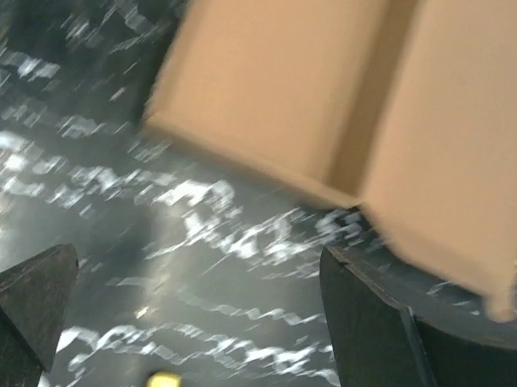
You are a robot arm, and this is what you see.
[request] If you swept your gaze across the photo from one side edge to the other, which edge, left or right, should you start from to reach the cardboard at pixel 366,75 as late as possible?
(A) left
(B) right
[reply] A
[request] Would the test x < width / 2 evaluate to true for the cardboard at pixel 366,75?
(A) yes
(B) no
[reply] B
